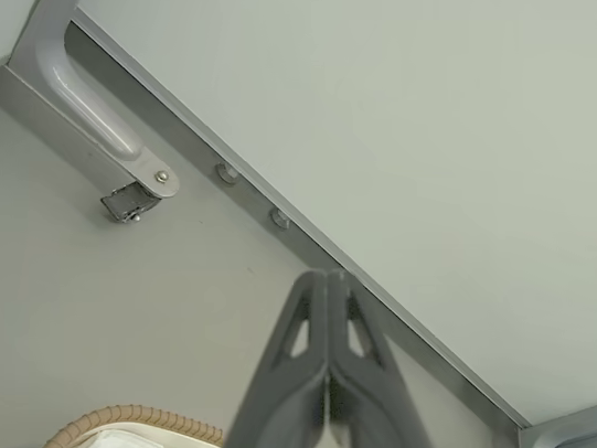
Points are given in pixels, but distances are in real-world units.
- Length of the straight line joining point (20, 447) and point (500, 397)? Tell me briefly.
- ~724 mm
- Range to point (500, 397)? Tell me briefly.
- About 875 mm from the camera.
- please estimate depth for point (20, 447)
Tell me briefly.
- Close to 451 mm.
- depth from camera for point (306, 57)
Tell me briefly.
- 613 mm from the camera.
- depth from camera for point (422, 323)
Answer in a sentence.
- That's 816 mm.
- What is the distance between the camera and point (374, 117)? Tell me briefly.
- Estimated at 634 mm.
- Tell me how far it is between point (167, 241) and point (139, 203). Answer in a sentence.
- I get 81 mm.
